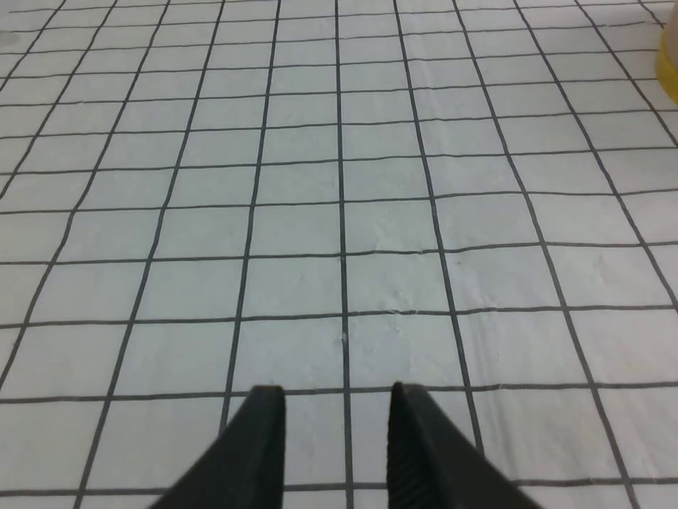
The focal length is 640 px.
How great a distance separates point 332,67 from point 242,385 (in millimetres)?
273

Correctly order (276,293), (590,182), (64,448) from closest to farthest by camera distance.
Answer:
(64,448), (276,293), (590,182)

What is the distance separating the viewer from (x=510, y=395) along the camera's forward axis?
25.4cm

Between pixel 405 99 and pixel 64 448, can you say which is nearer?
pixel 64 448

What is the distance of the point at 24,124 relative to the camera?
1.343 ft

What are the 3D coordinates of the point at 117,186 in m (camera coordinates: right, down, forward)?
(-0.126, -0.038, 0.358)

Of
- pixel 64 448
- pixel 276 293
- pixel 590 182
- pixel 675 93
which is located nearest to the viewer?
pixel 64 448

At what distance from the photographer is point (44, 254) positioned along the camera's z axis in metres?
0.32

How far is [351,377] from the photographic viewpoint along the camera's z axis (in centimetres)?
26.1

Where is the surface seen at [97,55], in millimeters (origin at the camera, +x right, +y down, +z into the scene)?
(-182, -150, 479)

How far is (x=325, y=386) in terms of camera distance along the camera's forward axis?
258 mm

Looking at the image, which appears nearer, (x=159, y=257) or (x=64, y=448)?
(x=64, y=448)

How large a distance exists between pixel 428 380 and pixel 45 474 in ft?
0.49

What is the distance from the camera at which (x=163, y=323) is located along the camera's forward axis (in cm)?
28.4

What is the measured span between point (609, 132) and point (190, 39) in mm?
311

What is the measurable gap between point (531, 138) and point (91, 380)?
10.87 inches

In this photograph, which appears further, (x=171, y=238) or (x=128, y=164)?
(x=128, y=164)

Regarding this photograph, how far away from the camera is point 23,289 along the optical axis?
0.30 m

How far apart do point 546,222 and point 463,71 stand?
162mm

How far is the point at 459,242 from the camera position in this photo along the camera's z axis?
1.046 feet

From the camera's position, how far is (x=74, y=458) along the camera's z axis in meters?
0.24

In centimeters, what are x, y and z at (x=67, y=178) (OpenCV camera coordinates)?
(-15.7, -4.4, 36.5)

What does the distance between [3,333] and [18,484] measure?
79 millimetres
